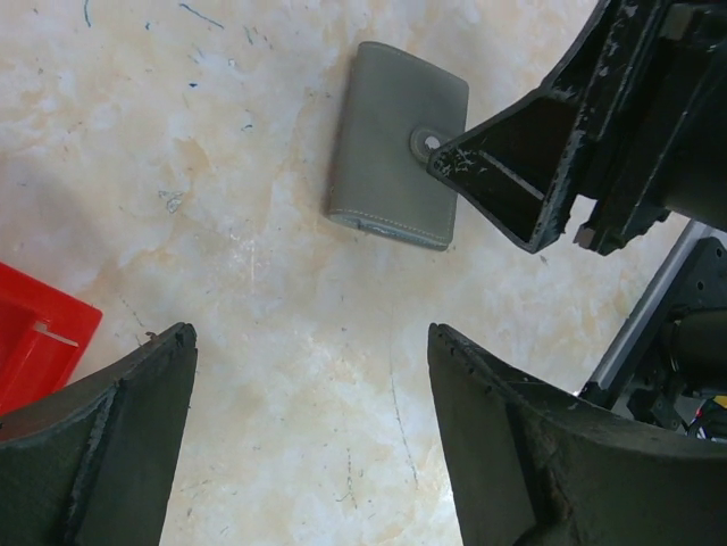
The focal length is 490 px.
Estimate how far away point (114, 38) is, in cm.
23.7
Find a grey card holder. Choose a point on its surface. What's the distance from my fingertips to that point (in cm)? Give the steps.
Where the fingertips would meet: at (310, 337), depth ~ 14.9 cm
Grey card holder: at (403, 110), depth ~ 27.5 cm
Forward = object depth - fingertip depth = 27.5 - 14.9 = 12.6 cm
Right of the fingertips ~ 5.2 cm
Down from the fingertips ~ -11.0 cm
Distance = sqrt(forward**2 + right**2 + down**2) = sqrt(12.6**2 + 5.2**2 + (-11.0)**2) = 17.5 cm
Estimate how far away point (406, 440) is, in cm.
27.8
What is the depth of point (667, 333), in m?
0.353
